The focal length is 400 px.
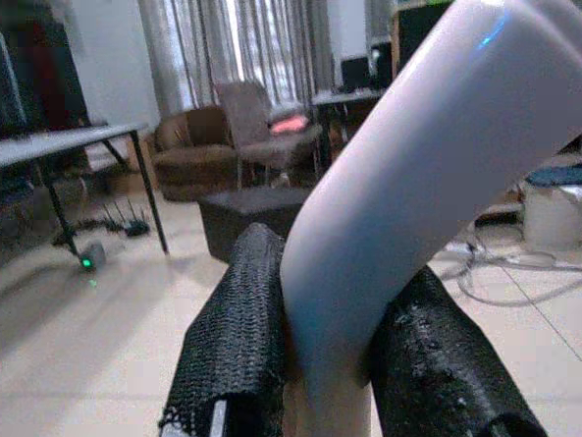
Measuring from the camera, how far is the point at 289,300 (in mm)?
71

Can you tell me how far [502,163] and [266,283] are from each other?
1.69 inches

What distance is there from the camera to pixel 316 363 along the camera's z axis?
0.072 meters

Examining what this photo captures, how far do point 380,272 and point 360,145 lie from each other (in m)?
0.021

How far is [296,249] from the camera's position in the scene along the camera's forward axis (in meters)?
0.070

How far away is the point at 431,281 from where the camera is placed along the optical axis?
72 millimetres

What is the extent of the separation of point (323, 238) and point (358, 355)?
0.023 m

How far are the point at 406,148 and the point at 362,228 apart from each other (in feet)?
0.046

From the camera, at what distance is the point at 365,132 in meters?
0.068

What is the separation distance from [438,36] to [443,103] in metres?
0.013

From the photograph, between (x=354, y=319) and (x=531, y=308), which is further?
(x=531, y=308)

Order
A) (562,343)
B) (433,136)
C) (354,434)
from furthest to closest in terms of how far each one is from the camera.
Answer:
(562,343) → (354,434) → (433,136)

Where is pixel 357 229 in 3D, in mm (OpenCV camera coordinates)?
(11, 2, 63)

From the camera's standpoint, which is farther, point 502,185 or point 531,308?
point 531,308

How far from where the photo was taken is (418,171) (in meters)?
0.061

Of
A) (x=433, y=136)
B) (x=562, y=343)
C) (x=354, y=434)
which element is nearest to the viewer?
(x=433, y=136)

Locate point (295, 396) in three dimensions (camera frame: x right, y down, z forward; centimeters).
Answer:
(0.1, 3.5, 7.8)

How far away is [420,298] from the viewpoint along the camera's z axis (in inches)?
2.67

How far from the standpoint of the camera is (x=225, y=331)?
0.195ft

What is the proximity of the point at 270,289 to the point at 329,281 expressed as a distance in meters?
0.011

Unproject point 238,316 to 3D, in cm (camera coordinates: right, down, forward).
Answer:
(-0.8, 1.5, 6.2)

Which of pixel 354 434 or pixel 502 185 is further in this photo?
pixel 354 434

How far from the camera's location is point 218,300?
0.220 feet
